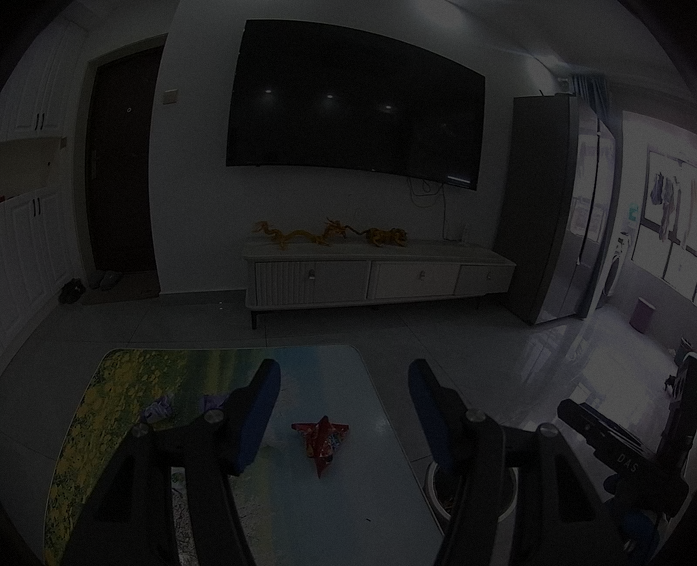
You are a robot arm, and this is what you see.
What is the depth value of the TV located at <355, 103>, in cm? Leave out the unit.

116.4

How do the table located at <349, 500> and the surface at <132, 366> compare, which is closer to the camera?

table located at <349, 500>

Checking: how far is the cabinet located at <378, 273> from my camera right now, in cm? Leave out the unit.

142.4

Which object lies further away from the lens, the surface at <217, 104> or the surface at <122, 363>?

surface at <217, 104>

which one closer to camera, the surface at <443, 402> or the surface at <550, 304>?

surface at <443, 402>

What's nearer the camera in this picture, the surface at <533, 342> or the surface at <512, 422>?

surface at <512, 422>

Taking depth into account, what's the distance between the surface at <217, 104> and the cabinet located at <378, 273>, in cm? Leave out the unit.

129.5

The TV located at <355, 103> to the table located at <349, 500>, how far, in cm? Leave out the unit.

156.2

